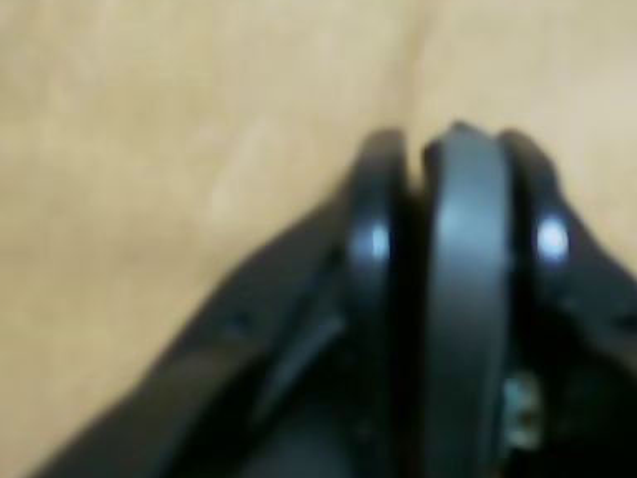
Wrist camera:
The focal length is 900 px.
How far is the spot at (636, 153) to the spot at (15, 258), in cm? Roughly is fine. about 10 cm
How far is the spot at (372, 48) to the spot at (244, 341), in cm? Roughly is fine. about 6 cm
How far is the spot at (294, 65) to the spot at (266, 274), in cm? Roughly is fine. about 5 cm
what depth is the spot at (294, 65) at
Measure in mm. about 134 mm
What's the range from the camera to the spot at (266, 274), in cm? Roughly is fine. about 10 cm
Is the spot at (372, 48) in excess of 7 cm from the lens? yes
